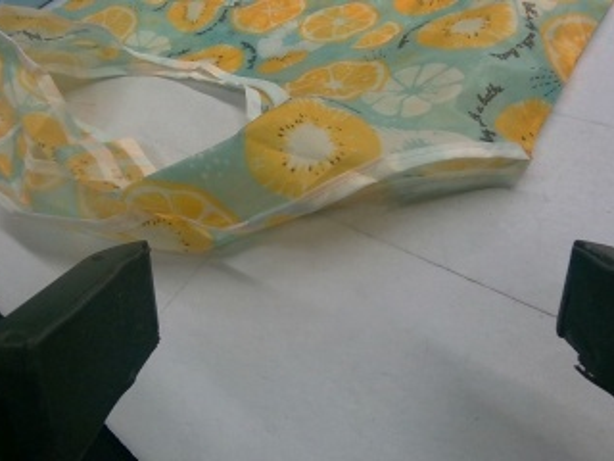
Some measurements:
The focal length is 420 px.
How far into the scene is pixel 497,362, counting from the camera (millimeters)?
128 millimeters.
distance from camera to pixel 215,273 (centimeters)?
17.1 centimeters.
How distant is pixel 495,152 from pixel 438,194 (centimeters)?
2.8 centimeters.
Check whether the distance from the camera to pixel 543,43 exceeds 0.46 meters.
No.
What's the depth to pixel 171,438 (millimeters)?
137 millimeters.
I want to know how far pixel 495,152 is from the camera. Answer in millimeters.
150 millimeters.
